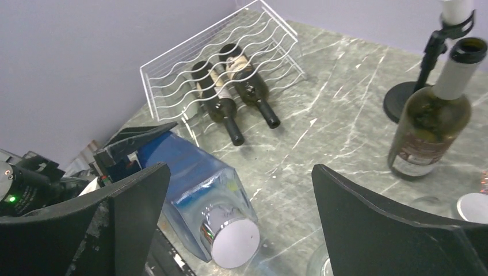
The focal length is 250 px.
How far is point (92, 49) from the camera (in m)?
0.677
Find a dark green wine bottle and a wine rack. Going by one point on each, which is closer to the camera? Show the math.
Dark green wine bottle: at (221, 106), depth: about 61.8 cm
Wine rack: at (255, 29), depth: about 84.4 cm
Compare the depths: 61.8 < 84.4
Answer: dark green wine bottle
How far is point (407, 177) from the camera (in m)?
0.454
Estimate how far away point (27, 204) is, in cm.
27.4
